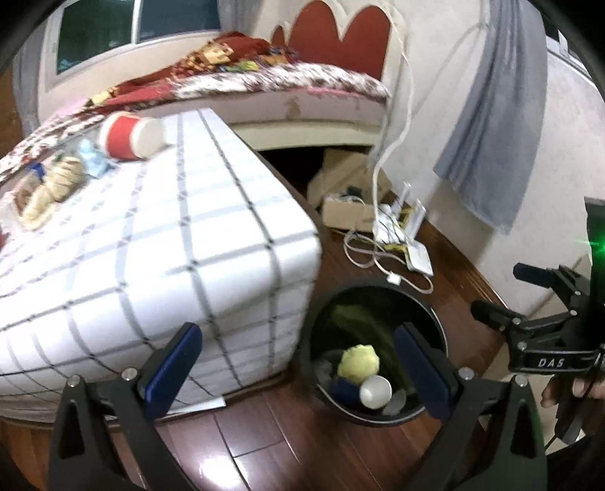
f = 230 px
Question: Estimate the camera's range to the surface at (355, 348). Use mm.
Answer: That's 466 mm.

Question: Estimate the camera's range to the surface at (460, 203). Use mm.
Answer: That's 667 mm.

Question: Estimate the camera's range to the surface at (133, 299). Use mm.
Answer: That's 104 mm.

